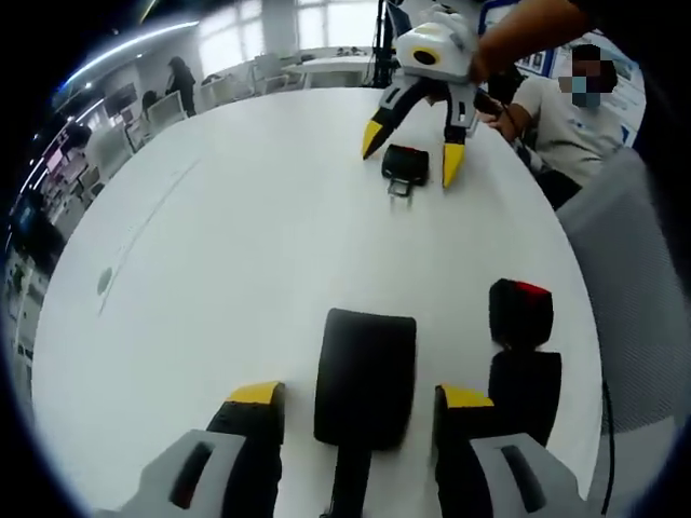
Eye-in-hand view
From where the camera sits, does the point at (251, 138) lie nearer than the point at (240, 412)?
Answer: No.
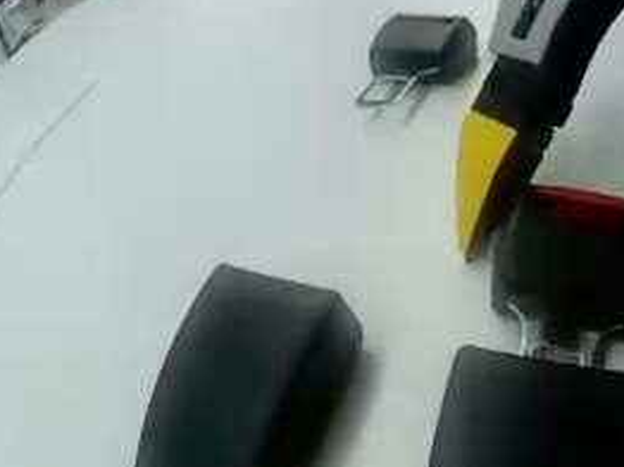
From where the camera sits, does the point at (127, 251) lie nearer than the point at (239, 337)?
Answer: No.
